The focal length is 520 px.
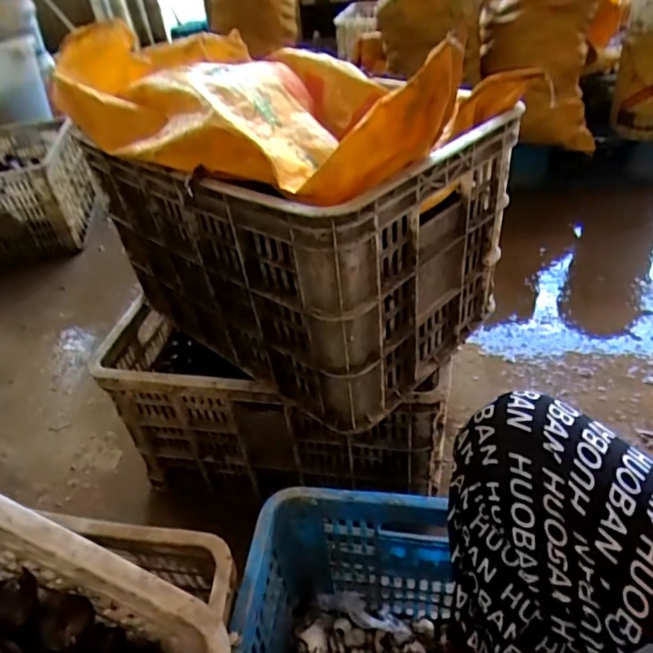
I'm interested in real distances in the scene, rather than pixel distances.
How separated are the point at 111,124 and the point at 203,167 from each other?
0.194 metres

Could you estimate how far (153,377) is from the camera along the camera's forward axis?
738mm

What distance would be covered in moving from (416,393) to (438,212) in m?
0.231

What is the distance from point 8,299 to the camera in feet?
5.594

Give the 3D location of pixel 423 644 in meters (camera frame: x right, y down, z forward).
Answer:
(0.126, 0.416, 0.678)

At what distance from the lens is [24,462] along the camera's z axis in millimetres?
1025

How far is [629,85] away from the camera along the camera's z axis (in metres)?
1.186

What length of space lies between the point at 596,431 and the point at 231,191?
0.392 m

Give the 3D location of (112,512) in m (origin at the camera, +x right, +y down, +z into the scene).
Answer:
(-0.382, 0.332, 0.926)

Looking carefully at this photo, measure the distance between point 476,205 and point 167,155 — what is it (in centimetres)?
35.0

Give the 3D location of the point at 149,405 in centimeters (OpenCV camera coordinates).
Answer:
(-27.1, 12.2, 79.6)

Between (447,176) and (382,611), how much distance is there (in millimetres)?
576

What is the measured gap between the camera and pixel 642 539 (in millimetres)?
383

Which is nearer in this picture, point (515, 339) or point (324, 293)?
point (324, 293)

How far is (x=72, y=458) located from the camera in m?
1.018

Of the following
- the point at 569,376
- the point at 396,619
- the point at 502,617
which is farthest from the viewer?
the point at 569,376

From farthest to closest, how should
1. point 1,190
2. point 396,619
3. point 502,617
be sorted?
point 1,190 → point 396,619 → point 502,617

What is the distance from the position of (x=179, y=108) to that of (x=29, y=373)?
0.900 metres

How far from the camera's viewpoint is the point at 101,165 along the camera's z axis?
0.703 meters

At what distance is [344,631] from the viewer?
0.684 metres

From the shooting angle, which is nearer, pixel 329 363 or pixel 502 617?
pixel 502 617

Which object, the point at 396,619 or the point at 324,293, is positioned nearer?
the point at 324,293

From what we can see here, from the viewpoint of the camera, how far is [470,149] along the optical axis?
52.3 cm
